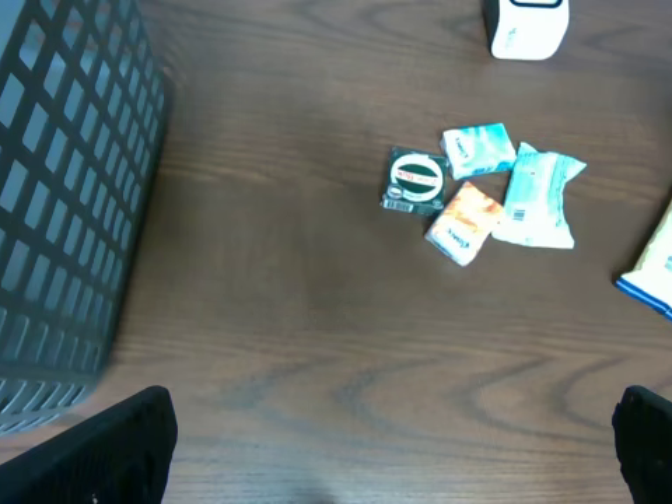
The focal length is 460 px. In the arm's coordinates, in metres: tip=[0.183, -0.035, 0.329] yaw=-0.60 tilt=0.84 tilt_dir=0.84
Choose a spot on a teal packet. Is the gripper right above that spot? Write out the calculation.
Teal packet: pixel (413, 191)
Spot straight below the gripper: (333, 425)
Gap right in the image ≈ 0.069 m
Gap up in the image ≈ 0.230 m
Image right, in the arm's axes = (cos(yaw), sin(yaw)) = (cos(-0.60), sin(-0.60)) = (0.825, -0.565)
Image up, in the arm's axes = (-sin(yaw), cos(yaw)) = (0.565, 0.825)
Move = gap right × image right + gap up × image up = 0.069 × (0.825, -0.565) + 0.230 × (0.565, 0.825) = (0.187, 0.151) m
New position = tip + move = (0.183, -0.035) + (0.187, 0.151) = (0.370, 0.116) m
Distance to move = √(0.187² + 0.151²) = 0.240 m
Lined up (within 0.02 m)? 0.240 ≥ 0.02, so no
